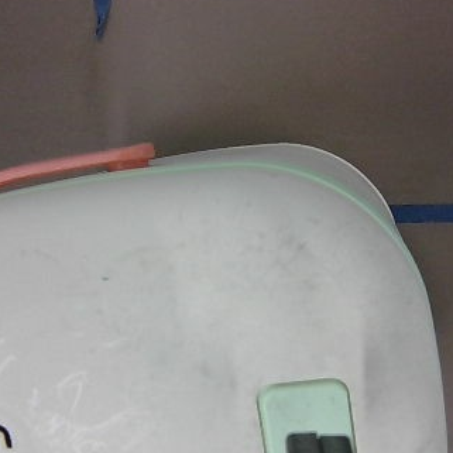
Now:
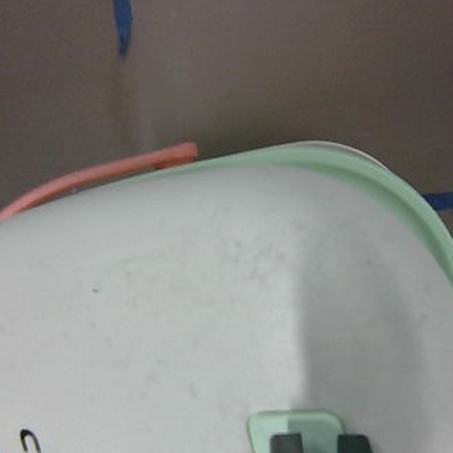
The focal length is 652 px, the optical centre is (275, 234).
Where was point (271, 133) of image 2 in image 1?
[252, 129]
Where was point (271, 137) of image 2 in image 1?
[251, 133]
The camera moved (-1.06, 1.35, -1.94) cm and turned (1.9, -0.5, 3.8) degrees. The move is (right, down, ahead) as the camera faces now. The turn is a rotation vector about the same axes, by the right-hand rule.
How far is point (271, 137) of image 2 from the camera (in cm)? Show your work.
Match in image 1: (251, 133)
Lens distortion: small
With the camera's turn undone = (251, 133) rotated by (-1.9, 0.5, -3.8) degrees = (251, 157)
Disparity in x = 251 - 271 = -20 px
Pixels from centre = 251 - 275 = -24 px
Depth = (focal length * move right - pixels from centre * move ahead) / disparity = (652 * (-1.06) - (-24) * (-1.94)) / (-20) = (-691.12 - 46.56) / (-20) = -737.68 / (-20) = 36.9 cm
